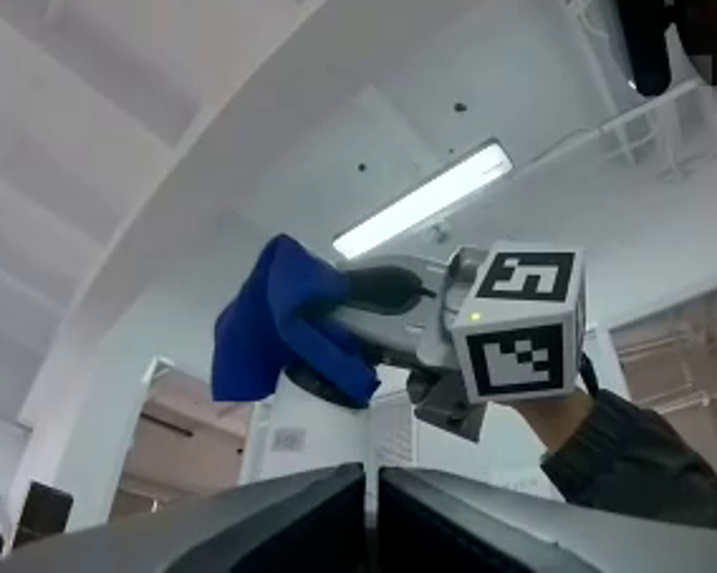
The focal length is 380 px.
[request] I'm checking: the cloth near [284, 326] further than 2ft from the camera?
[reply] no
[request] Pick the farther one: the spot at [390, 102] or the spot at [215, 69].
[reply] the spot at [390, 102]
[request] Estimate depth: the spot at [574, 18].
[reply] 5.2ft
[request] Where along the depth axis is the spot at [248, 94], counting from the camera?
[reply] 2.9ft
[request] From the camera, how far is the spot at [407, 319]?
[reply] 0.8ft
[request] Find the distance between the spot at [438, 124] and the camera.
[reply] 8.4ft
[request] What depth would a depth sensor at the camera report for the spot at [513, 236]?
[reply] 9.3ft
